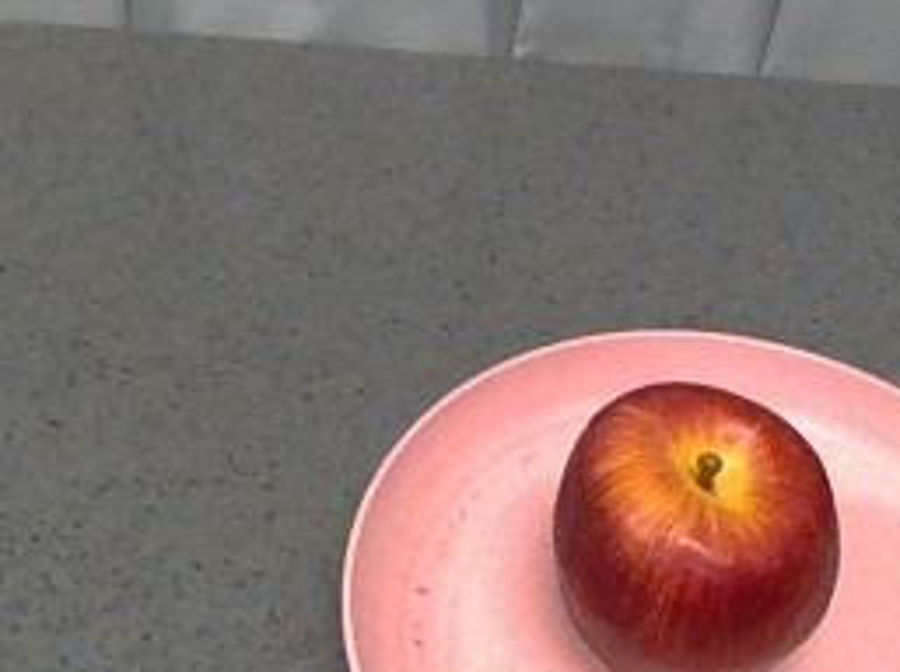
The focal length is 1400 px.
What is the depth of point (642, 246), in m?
0.590
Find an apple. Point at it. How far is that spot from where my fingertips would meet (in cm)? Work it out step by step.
Where the fingertips would meet: at (559, 410), depth ~ 10.2 cm
Apple: at (695, 523), depth ~ 36.4 cm
Forward = object depth - fingertip depth = 36.4 - 10.2 = 26.2 cm
Right of the fingertips ~ 6.2 cm
Down from the fingertips ~ 7.7 cm
Distance = sqrt(forward**2 + right**2 + down**2) = sqrt(26.2**2 + 6.2**2 + 7.7**2) = 28.0 cm
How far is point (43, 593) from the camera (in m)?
0.423
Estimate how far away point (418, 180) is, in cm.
62.5
